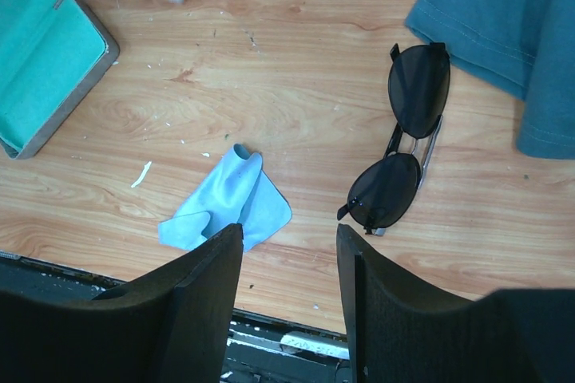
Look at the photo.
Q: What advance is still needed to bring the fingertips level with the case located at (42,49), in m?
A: Looks like 0.231 meters.
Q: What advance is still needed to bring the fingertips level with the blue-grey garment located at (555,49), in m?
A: Looks like 0.108 meters.
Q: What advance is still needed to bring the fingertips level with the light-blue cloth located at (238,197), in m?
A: Looks like 0.105 meters.
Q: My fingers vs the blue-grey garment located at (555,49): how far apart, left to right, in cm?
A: 15.3 centimeters right, more or less.
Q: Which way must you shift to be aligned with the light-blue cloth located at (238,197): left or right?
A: I'm going with left.
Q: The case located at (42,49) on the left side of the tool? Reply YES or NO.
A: YES
